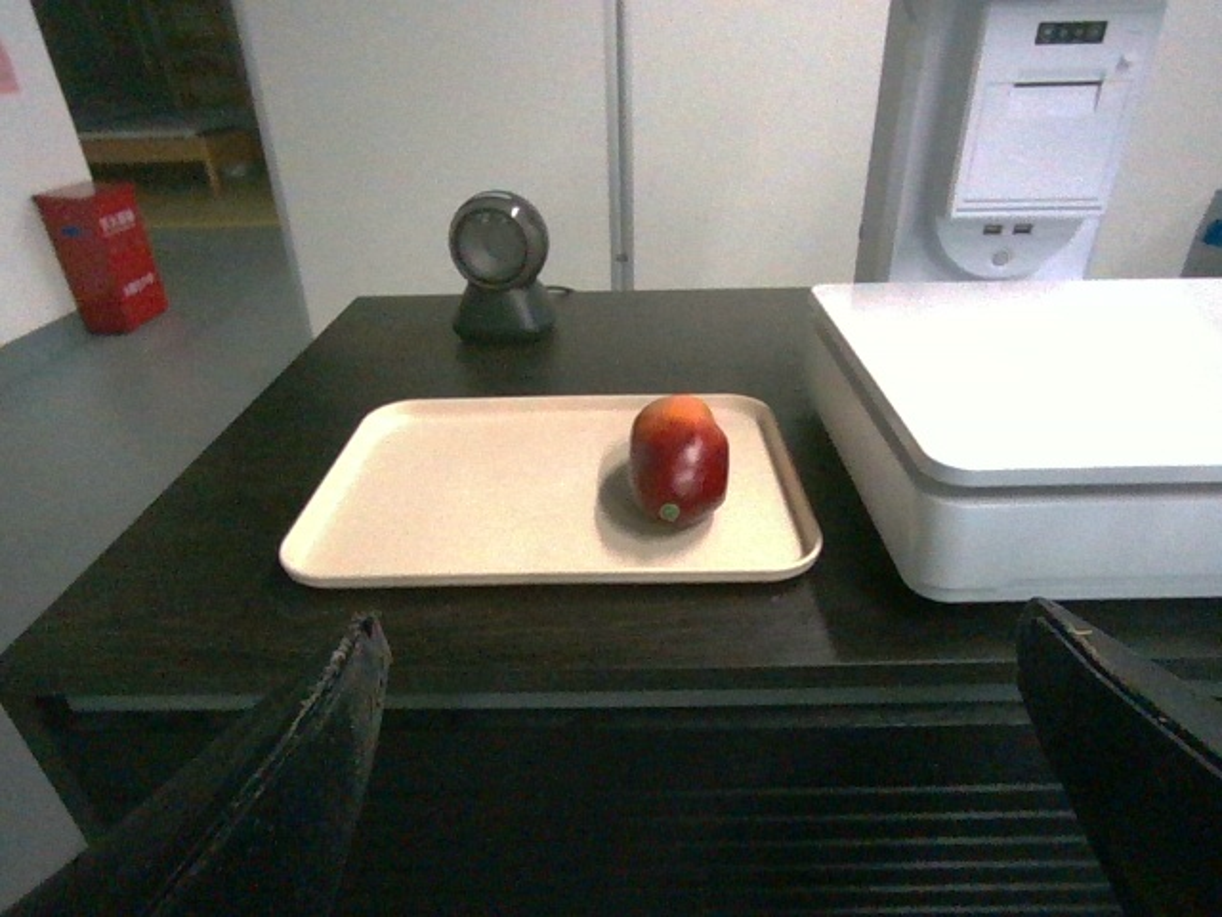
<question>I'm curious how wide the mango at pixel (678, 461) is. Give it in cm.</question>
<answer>About 5.6 centimetres.</answer>
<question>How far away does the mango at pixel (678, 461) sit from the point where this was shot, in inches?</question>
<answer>About 16.8 inches.</answer>
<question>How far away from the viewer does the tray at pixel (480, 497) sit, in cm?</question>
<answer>About 48.8 centimetres.</answer>
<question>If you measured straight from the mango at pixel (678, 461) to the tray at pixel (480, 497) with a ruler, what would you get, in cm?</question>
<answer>About 13.9 centimetres.</answer>
